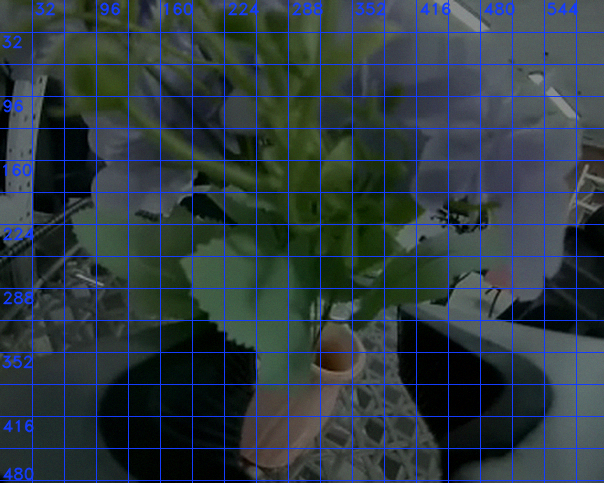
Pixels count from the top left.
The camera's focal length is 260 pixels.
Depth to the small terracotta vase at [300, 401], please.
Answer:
Its depth is about 14.8cm.
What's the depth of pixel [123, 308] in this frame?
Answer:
26.1cm, roughly.
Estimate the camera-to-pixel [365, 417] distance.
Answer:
Estimated at 26.0cm.
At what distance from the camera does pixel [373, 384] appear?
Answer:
I'd estimate 30.3cm.
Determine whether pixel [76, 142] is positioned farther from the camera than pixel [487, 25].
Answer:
no
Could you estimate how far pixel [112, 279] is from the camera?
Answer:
That's 28.5cm.
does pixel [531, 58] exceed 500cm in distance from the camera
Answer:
no
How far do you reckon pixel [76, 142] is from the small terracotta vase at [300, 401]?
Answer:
Estimated: 86.1cm.
